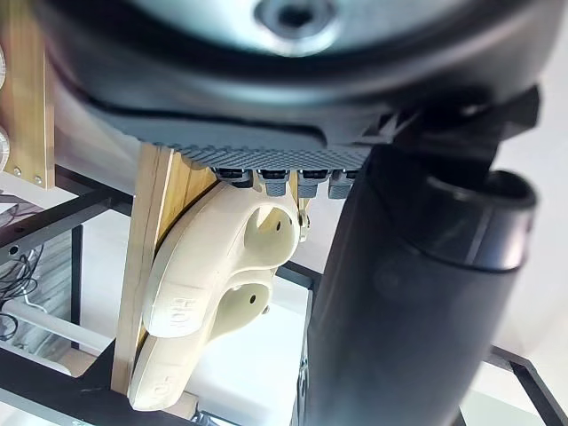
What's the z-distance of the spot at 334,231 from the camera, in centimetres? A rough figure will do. 39 centimetres
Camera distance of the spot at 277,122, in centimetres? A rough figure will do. 6 centimetres
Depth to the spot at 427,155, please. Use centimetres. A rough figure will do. 5 centimetres
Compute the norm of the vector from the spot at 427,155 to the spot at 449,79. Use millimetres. 14 millimetres
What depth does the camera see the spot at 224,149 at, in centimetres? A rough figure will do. 8 centimetres
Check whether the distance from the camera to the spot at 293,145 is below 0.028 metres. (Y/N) N
